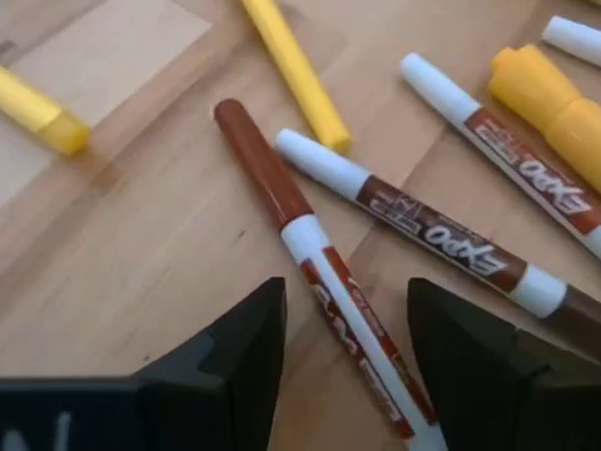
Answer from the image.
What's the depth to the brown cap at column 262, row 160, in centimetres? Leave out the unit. 11.3
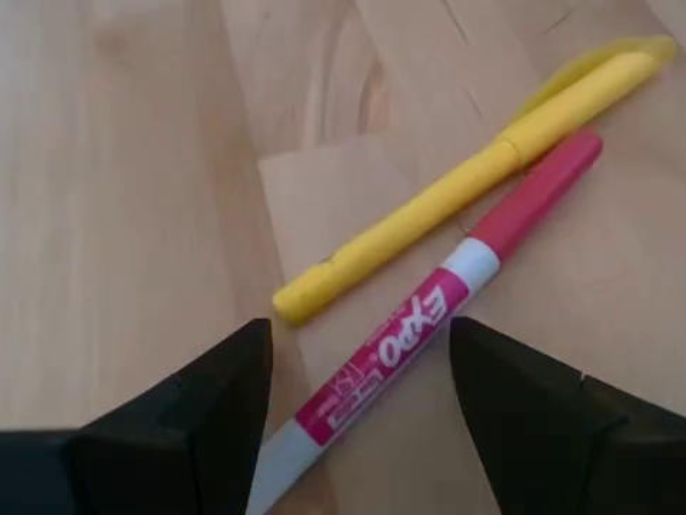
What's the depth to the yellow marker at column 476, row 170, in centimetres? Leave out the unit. 12.6
